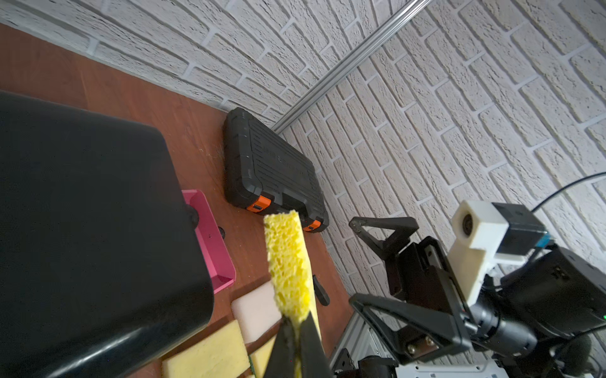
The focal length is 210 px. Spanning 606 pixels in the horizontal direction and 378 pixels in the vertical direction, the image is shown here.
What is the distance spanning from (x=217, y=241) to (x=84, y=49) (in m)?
0.425

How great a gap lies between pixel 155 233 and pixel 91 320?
5.9 centimetres

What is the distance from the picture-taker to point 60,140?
14.4 cm

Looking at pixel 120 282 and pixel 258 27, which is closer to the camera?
pixel 120 282

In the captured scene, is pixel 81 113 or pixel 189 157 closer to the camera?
pixel 81 113

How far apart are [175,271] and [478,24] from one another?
2.852ft

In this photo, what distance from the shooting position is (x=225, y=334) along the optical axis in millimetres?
336

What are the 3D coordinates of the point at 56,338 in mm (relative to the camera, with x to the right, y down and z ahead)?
(-120, 67, 105)

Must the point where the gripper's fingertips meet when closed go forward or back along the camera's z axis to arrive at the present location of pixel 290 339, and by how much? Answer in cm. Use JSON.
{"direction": "back", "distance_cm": 2.1}

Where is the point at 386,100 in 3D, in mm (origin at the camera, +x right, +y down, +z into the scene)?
(291, -293, 698)

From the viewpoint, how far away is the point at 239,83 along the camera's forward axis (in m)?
0.636

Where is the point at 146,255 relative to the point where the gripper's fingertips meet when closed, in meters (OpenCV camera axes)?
(-0.108, -0.010, 0.056)

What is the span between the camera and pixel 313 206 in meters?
0.658

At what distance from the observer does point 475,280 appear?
18.5cm

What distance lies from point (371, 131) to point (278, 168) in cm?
35.9

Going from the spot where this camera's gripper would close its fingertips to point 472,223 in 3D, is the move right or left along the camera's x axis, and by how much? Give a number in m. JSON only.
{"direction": "right", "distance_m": 0.142}

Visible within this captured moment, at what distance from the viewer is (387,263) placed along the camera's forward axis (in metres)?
0.268

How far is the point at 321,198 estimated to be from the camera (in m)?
0.739

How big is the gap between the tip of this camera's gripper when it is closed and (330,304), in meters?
0.594

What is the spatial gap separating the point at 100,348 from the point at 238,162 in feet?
1.311

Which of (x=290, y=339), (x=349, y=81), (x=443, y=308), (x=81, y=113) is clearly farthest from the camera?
(x=349, y=81)

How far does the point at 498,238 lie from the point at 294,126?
78.2cm

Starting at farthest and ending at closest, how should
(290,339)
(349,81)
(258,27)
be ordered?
1. (349,81)
2. (258,27)
3. (290,339)

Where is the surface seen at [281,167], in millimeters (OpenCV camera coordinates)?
(-48, -73, 607)

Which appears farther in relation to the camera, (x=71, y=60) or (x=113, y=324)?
(x=71, y=60)

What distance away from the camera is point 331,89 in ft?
2.596

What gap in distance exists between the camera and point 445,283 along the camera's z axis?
0.659 feet
